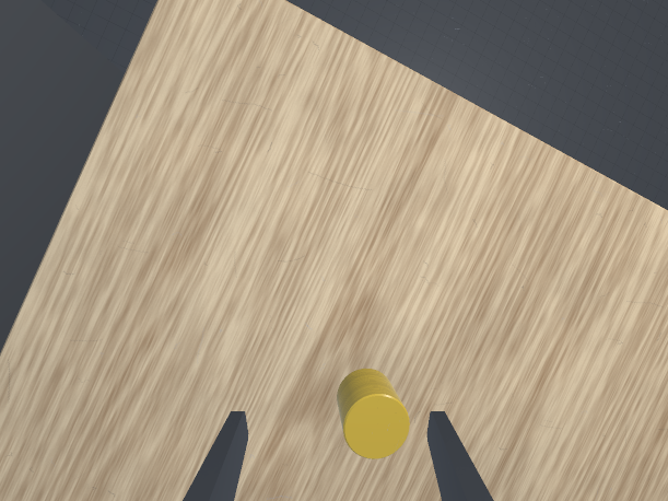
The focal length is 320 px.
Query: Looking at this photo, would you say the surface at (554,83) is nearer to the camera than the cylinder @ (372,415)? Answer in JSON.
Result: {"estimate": false}
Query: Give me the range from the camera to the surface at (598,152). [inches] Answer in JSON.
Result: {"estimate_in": 44.3}
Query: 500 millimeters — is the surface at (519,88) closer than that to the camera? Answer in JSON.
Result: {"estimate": false}
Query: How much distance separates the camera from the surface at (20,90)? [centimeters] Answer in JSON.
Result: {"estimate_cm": 44.1}
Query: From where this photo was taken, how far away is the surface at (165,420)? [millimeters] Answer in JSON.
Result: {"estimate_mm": 195}
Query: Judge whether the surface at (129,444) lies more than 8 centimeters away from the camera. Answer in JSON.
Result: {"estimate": true}
